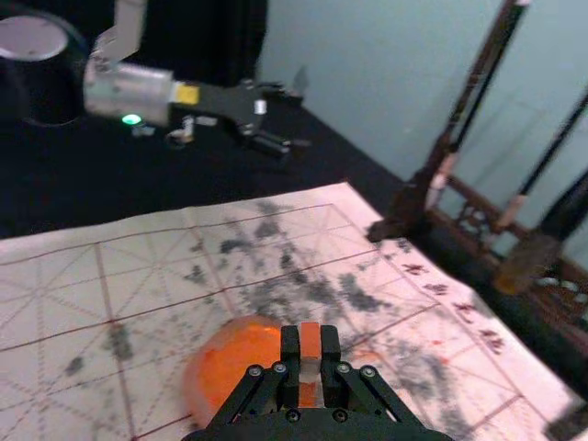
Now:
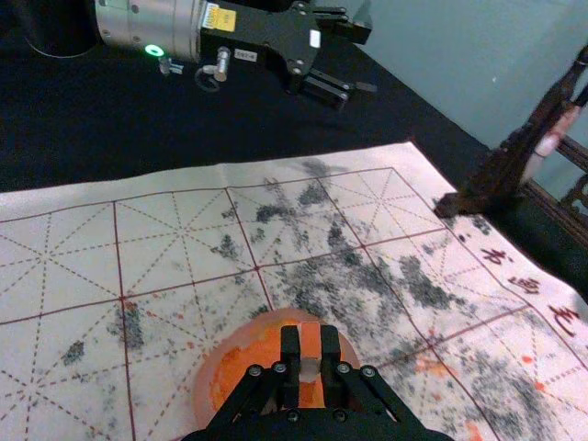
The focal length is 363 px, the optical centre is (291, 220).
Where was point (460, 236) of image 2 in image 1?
[386, 255]
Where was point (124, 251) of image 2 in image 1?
[109, 283]
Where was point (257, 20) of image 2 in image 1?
[215, 94]
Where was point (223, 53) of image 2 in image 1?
[188, 120]
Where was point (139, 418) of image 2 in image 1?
[134, 411]
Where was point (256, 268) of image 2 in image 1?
[223, 290]
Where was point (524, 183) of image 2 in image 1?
[427, 210]
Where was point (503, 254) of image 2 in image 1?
[420, 267]
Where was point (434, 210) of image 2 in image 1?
[365, 236]
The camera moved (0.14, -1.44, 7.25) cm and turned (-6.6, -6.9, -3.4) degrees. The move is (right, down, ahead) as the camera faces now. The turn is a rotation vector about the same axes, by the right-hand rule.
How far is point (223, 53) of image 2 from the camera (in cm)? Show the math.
Same point in image 1: (188, 120)
Lens distortion: small
Without the rotation = (188, 120) rotated by (6.6, 6.9, 3.4) degrees = (238, 72)
Disparity in y = 72 − 53 = 19 px
Pixels from centre = 72 − 220 = -148 px
Depth = (focal length × move down − pixels from centre × move ahead) ÷ disparity = (363 × (-1.44) − (-148) × 7.25) ÷ 19 = (-522.72 − (-1073)) ÷ 19 = 550.28 ÷ 19 = 29.0 cm
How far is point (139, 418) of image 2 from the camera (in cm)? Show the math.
Same point in image 1: (134, 411)
Lens distortion: small
Without the rotation = (134, 411) rotated by (6.6, 6.9, 3.4) degrees = (181, 346)
Disparity in y = 346 − 418 = -72 px
Pixels from centre = 346 − 220 = 126 px
Depth = (focal length × move down − pixels from centre × move ahead) ÷ disparity = (363 × (-1.44) − 126 × 7.25) ÷ (-72) = (-522.72 − 913.5) ÷ (-72) = -1436.22 ÷ (-72) = 19.9 cm
